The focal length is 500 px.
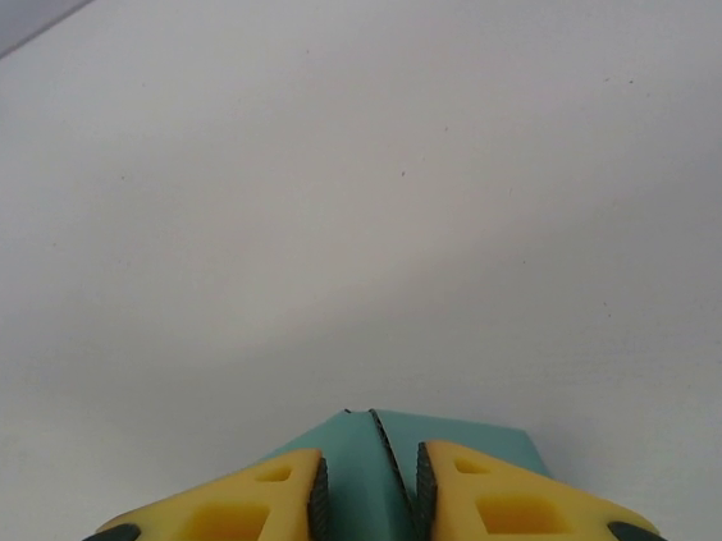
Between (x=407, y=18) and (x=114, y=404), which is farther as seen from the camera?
(x=114, y=404)

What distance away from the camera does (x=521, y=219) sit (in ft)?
0.65

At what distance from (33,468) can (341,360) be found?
0.24 m

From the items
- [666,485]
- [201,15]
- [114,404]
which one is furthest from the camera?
[201,15]

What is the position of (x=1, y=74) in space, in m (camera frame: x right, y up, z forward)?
(-0.380, 0.207, 0.537)

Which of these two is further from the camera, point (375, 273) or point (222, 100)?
point (222, 100)

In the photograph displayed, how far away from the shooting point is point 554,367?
0.18 m

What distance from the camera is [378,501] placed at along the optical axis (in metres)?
0.10

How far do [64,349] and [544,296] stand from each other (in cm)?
31.4

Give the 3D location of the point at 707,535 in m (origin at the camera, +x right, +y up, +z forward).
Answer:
(0.102, -0.078, 0.141)

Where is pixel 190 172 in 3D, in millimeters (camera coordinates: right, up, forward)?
(-107, 62, 317)

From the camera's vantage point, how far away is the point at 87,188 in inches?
14.93

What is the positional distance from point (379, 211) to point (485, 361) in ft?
0.28

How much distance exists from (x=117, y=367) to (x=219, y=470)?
0.11 m

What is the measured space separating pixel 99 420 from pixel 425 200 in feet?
0.77

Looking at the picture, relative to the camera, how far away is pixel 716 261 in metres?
0.16

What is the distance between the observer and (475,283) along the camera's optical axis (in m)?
0.20

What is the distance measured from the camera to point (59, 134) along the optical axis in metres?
0.43

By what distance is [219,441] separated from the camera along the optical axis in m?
0.25

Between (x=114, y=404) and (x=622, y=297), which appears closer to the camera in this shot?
(x=622, y=297)

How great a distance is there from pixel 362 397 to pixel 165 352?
0.439 feet

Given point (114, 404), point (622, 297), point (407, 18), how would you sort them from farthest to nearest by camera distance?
point (114, 404) → point (407, 18) → point (622, 297)

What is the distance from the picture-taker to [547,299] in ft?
0.60
